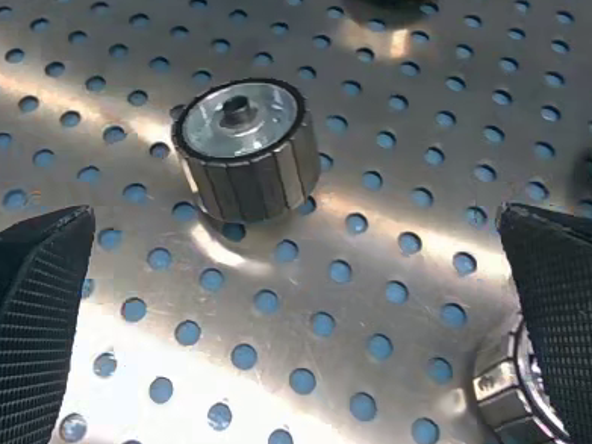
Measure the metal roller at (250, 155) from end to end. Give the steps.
Physical span ≈ 4.1 cm
Edge pixels: (226, 83), (271, 217)
Span in the image = sqrt((271 - 226)^2 + (217 - 83)^2) = 141 px
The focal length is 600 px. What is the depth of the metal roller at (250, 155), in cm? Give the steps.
Distance = focal length * physical span / span in the image = 600 * 4.1 / 141 = 17.4 cm
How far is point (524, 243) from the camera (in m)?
0.097
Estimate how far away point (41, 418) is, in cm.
7.8
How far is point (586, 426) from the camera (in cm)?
7.9
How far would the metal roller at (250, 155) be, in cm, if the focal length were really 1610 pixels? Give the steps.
Distance = focal length * physical span / span in the image = 1610 * 4.1 / 141 = 46.8 cm
